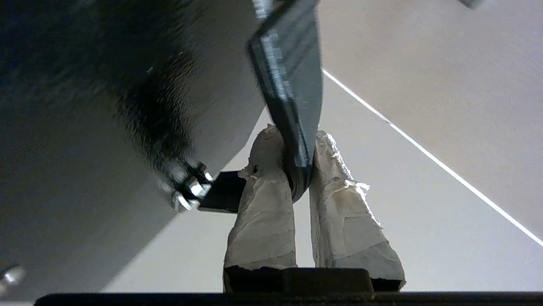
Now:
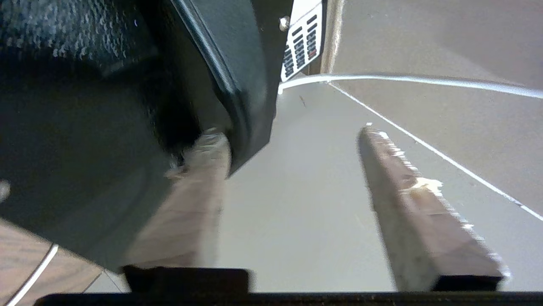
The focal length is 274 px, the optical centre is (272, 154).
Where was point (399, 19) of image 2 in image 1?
out of view
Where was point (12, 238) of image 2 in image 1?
out of view
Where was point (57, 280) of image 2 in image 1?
out of view
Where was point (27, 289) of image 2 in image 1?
out of view
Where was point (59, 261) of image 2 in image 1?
out of view
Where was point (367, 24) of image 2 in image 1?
out of view
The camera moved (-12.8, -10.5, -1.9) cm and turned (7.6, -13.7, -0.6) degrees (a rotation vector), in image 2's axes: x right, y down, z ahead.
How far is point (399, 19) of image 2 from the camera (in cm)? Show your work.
Same point in image 1: out of view, so can't triangulate
Depth by eye ≈ 33.3 cm
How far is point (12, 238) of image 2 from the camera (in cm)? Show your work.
Same point in image 1: out of view, so can't triangulate
Depth by eye ≈ 29.1 cm
